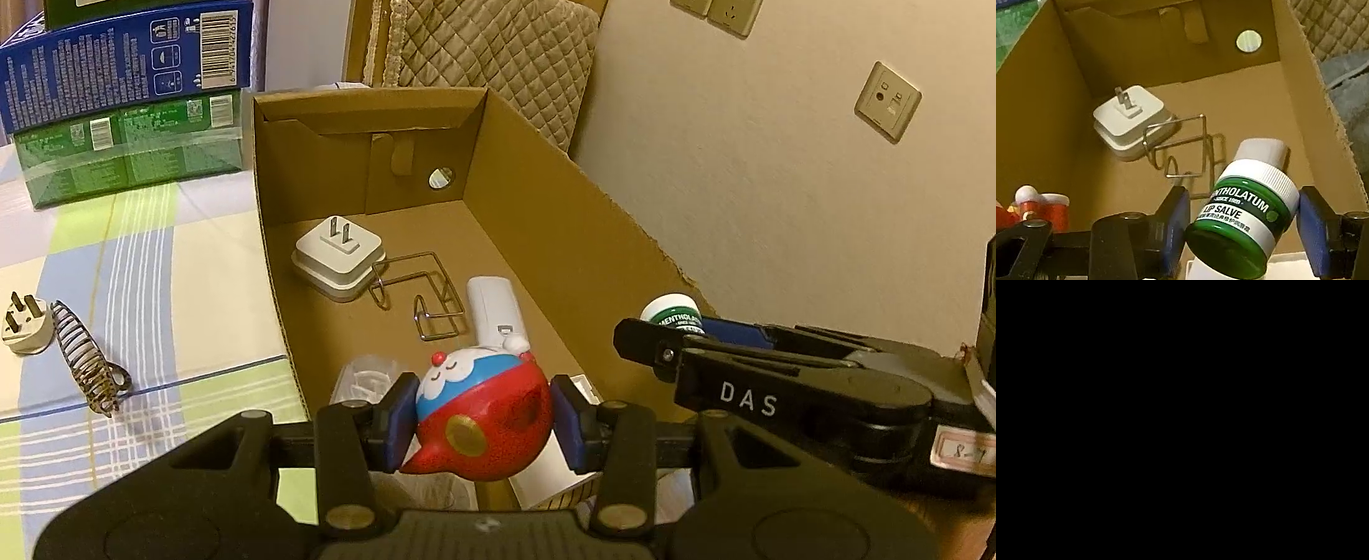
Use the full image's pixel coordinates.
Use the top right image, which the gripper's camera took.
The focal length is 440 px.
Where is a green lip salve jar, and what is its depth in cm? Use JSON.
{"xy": [1241, 223], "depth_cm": 12.1}
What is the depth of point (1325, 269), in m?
0.10
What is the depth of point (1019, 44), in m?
0.32
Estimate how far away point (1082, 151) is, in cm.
39.0
